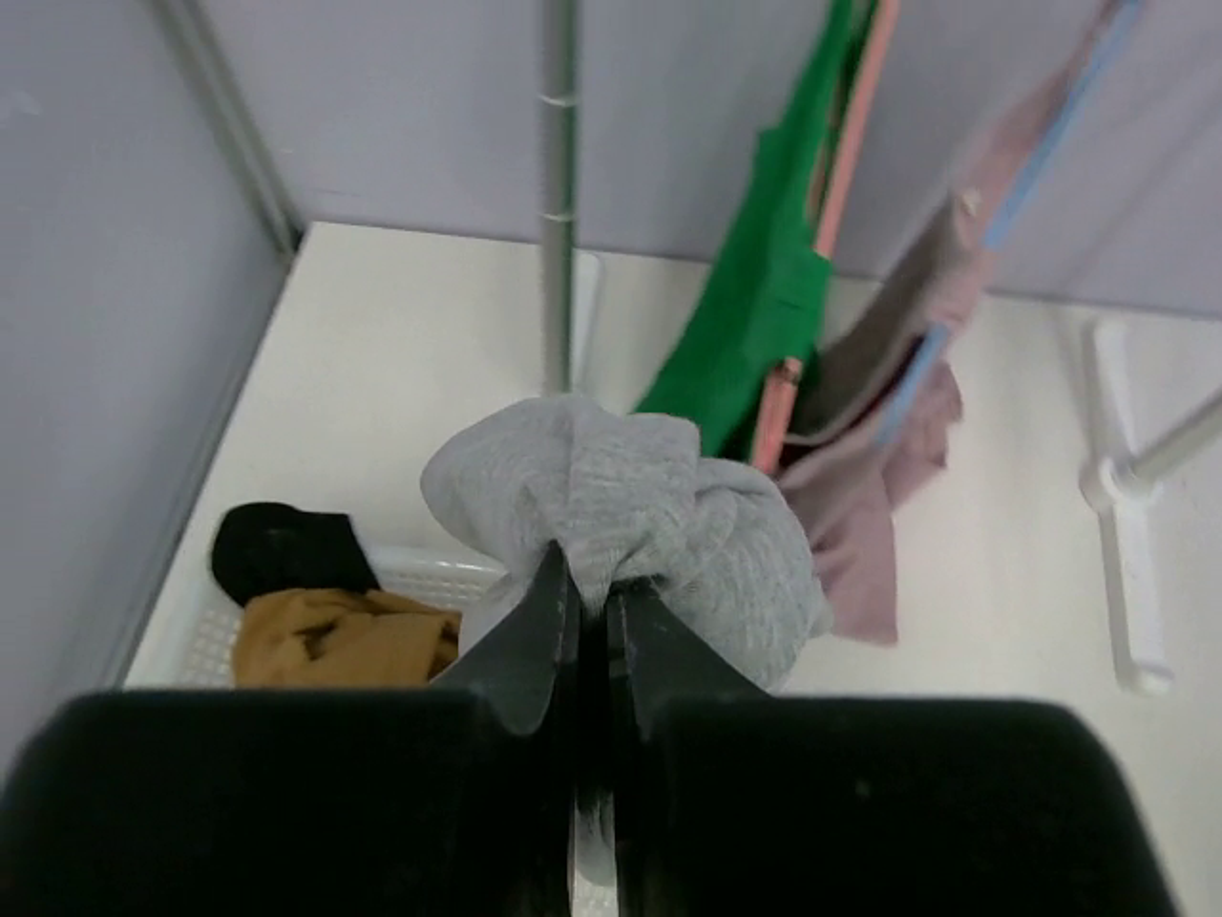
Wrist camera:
Not the pixel distance, the real one: how far is the pink garment at [846, 472] from the tan garment at [302, 639] (cm)?
36.6 cm
need width of the black fabric at [270, 545]
[cm]
Something like 5.7 cm.
How long do you think the black fabric at [270, 545] is (cm)?
Roughly 9.8 cm.
